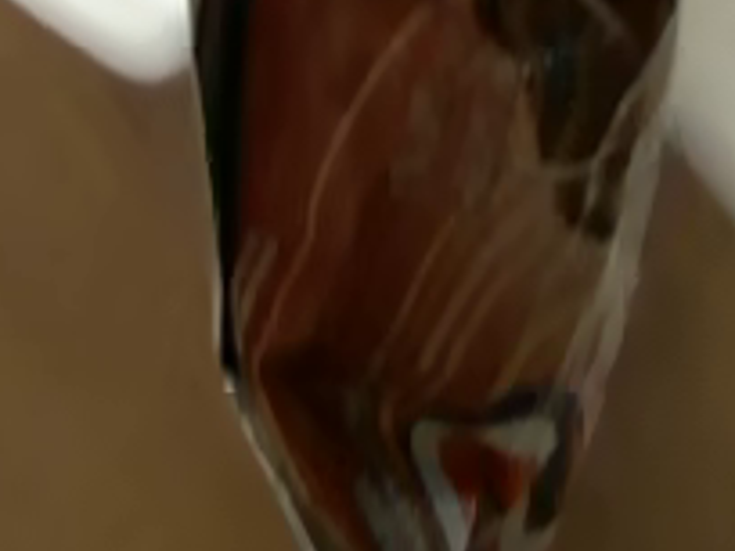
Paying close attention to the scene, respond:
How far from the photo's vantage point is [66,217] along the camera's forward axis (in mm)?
344

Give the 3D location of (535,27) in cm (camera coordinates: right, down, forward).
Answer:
(1.2, -1.8, 8.3)

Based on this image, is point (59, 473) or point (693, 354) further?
point (693, 354)

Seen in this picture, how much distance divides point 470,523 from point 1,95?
0.946 ft

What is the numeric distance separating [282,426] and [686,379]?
38.1 centimetres

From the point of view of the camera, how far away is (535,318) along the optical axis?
0.084 metres

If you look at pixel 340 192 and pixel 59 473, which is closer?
pixel 340 192

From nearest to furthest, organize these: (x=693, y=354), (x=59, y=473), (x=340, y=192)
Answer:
1. (x=340, y=192)
2. (x=59, y=473)
3. (x=693, y=354)

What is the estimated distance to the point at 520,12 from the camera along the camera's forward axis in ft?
0.270

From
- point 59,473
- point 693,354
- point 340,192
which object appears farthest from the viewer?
point 693,354

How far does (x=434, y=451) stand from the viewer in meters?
0.083

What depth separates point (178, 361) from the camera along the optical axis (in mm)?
356

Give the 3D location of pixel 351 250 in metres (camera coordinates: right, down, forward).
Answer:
(-0.001, -0.002, 0.082)

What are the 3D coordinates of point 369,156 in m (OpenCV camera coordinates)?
(0.000, -0.008, 0.082)

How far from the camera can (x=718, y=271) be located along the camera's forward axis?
45.2 cm

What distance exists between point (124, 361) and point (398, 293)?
0.277m

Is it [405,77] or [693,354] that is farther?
[693,354]

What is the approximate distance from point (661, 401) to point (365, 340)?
14.60 inches

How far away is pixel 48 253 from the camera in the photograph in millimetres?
342

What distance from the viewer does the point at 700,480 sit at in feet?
1.444

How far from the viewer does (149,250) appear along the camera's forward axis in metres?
0.355

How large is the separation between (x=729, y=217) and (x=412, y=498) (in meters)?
0.402
